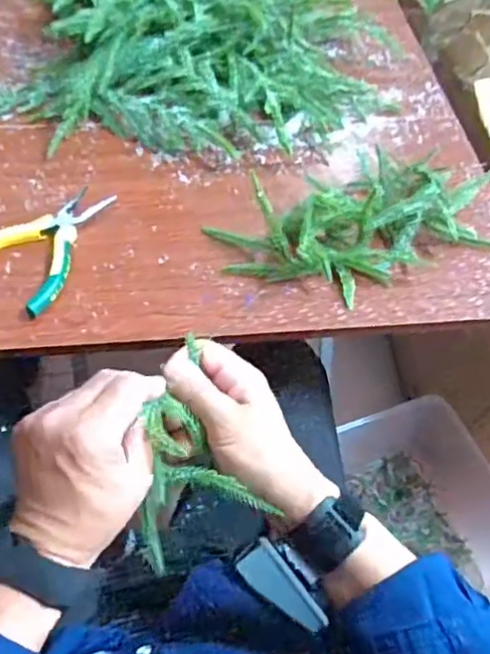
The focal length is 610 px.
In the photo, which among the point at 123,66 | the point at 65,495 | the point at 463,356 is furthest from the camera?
the point at 463,356

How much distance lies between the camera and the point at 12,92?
0.672m

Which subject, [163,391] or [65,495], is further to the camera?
[163,391]

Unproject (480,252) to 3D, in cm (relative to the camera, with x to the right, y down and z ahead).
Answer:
(23.1, -7.3, 60.5)

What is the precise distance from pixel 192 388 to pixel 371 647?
0.640 ft

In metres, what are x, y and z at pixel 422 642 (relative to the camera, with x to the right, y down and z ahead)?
(0.105, 0.187, 0.356)

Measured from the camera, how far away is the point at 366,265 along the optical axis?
0.550 meters

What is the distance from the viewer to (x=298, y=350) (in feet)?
2.089

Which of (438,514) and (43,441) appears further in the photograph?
(438,514)

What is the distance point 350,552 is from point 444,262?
1.048 feet

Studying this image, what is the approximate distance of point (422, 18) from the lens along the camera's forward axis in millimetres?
963

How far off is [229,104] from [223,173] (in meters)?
0.068

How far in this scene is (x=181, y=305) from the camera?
0.535 m

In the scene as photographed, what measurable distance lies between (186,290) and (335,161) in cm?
23.2

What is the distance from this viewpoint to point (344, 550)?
37.8 cm

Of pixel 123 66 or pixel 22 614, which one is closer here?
pixel 22 614

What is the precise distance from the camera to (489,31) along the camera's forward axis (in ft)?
2.942

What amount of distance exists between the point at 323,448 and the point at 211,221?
25.9 centimetres

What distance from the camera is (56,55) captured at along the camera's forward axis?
732mm

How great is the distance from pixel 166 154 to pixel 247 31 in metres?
0.169

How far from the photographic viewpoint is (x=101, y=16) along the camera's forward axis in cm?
63.5

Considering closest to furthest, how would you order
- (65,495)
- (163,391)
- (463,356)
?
(65,495) → (163,391) → (463,356)

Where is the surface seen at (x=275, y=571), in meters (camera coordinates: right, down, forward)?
(0.019, 0.159, 0.387)
